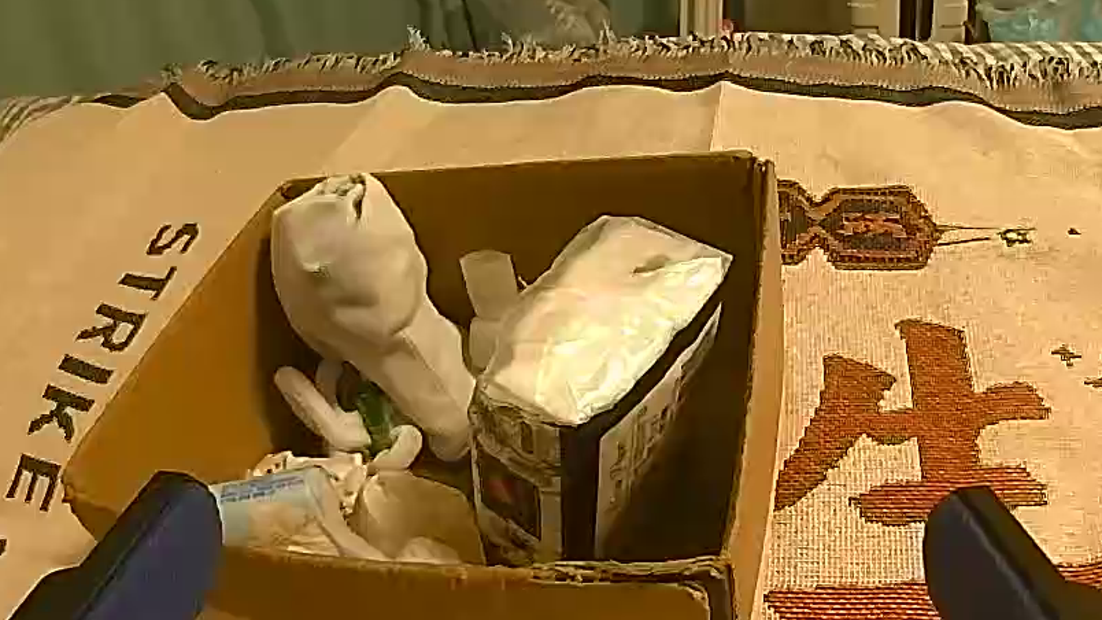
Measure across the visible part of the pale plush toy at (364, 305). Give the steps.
Physical span ≈ 11.0 cm
Opposite edges: (311, 189), (422, 433)
Span in the image = sqrt((422 - 311)^2 + (433 - 189)^2) = 268 px
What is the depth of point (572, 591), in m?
0.185
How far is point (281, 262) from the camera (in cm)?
30.9
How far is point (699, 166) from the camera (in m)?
0.320
